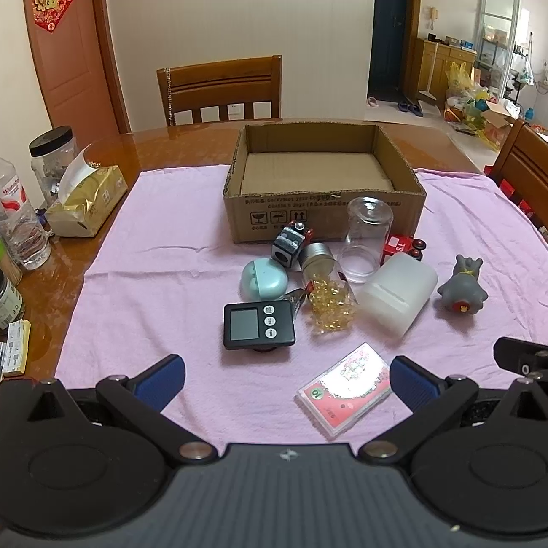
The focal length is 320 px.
Q1. Going by the picture, should the pink cloth @ (x=164, y=275) be shifted left or right to make it less off-centre?
A1. Right.

Q2. Imagine arms parked at each side of the frame. Which arm, right or left, would need to stretch less to reach the pink cloth @ (x=164, y=275)?
A2. Left.

